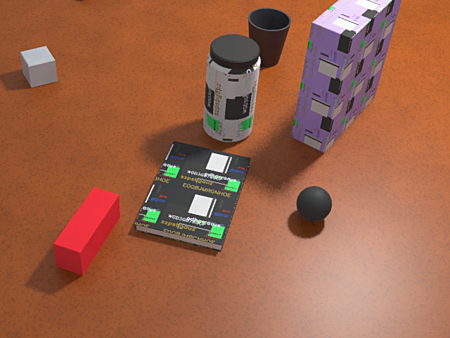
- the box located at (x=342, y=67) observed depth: 93.4 centimeters
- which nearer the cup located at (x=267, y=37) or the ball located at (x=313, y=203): the ball
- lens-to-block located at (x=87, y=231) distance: 83.8 centimeters
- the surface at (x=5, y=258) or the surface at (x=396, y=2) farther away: the surface at (x=396, y=2)
